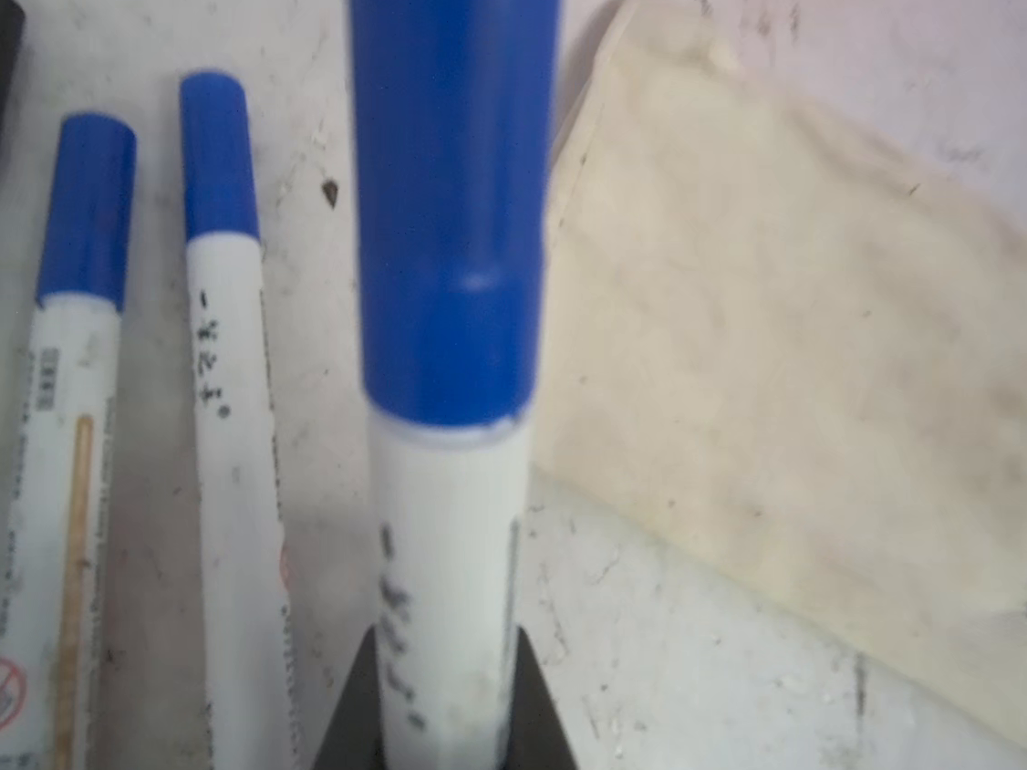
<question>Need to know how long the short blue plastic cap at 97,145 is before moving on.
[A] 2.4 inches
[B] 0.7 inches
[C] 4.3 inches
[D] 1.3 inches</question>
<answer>[D] 1.3 inches</answer>
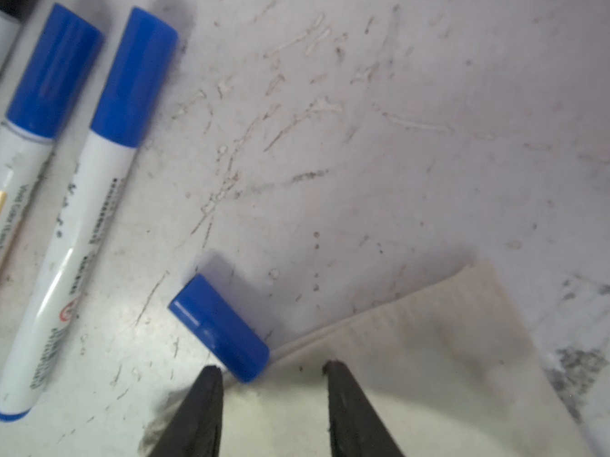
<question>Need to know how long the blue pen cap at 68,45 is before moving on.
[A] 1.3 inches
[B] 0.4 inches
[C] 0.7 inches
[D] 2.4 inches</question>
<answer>[A] 1.3 inches</answer>
